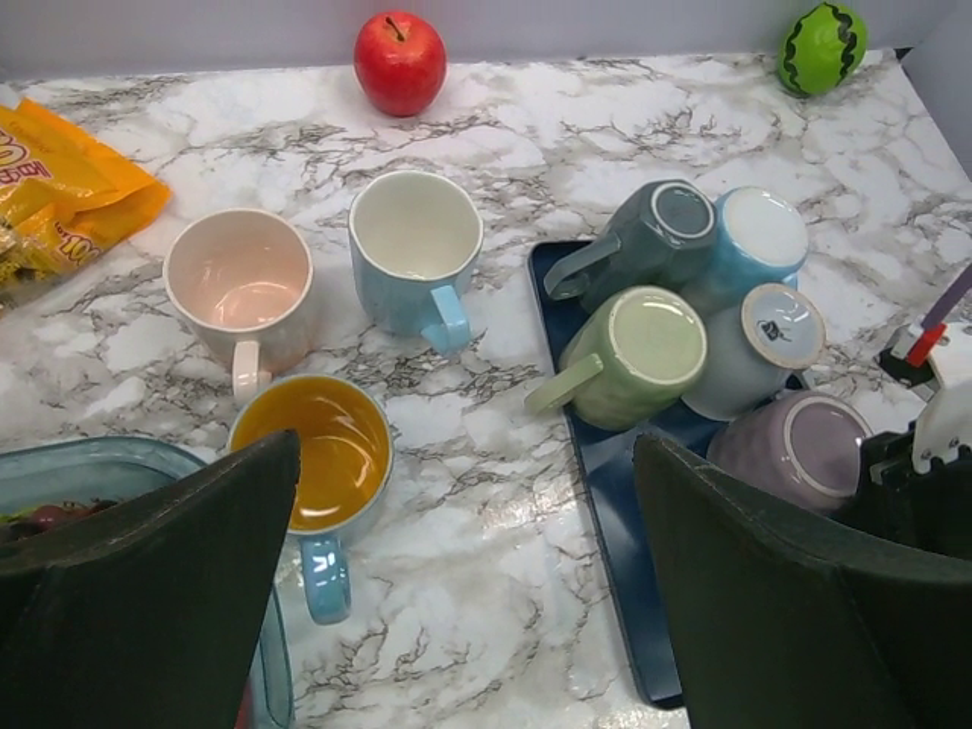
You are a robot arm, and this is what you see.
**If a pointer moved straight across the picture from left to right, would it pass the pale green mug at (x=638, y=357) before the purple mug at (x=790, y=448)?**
yes

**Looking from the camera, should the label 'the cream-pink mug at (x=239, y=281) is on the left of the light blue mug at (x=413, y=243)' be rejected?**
no

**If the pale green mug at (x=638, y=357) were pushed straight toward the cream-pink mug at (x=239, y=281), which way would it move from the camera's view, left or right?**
left

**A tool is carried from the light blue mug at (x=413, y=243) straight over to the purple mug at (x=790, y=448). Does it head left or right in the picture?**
right

